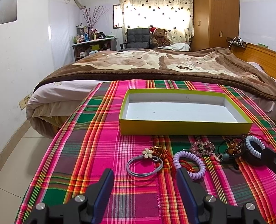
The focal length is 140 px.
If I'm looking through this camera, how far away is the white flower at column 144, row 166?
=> 0.20 meters
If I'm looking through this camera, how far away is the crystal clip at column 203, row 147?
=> 0.21 meters
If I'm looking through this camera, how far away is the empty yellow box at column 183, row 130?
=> 0.25 meters
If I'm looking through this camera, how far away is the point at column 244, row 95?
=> 0.44 meters
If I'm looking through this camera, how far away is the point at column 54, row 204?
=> 0.14 meters
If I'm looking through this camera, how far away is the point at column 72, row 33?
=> 2.11 meters
